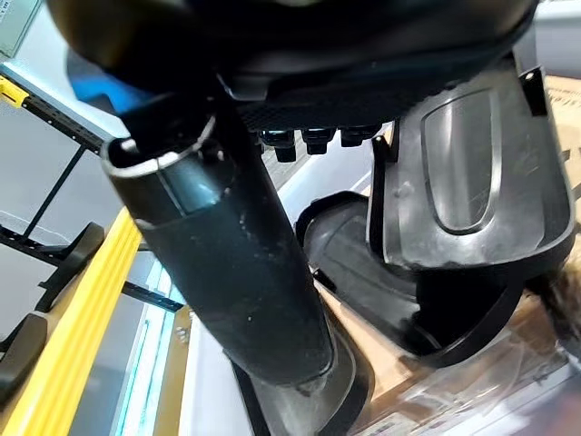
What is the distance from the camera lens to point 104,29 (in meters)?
0.043

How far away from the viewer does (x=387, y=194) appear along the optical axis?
0.262 metres

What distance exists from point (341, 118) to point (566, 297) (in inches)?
8.91

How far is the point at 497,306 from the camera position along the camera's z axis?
183mm

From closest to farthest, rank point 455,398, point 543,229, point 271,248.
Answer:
point 271,248
point 543,229
point 455,398

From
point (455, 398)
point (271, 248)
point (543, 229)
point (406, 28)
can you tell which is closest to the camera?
point (406, 28)

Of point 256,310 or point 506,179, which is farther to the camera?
point 506,179

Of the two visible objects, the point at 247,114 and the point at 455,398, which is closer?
the point at 247,114

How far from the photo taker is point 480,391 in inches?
8.98

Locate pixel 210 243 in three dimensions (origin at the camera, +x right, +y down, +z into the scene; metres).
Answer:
(-0.017, 0.004, 0.059)

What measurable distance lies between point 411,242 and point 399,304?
0.063 metres

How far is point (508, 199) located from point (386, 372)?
17.0 cm

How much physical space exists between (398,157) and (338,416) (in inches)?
9.78

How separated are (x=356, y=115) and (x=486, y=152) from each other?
20.4cm

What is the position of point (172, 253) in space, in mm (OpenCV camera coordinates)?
(-26, 6, 61)

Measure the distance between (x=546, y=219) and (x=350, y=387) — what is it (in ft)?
0.637

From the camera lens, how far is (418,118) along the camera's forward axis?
0.294m

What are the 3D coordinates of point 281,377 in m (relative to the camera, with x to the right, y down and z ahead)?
(-0.002, 0.046, 0.085)

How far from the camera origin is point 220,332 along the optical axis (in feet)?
0.242

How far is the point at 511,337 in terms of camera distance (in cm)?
20.6

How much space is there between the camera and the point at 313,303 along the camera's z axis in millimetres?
79

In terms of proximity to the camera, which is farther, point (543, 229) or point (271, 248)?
point (543, 229)

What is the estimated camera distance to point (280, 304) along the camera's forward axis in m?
0.071
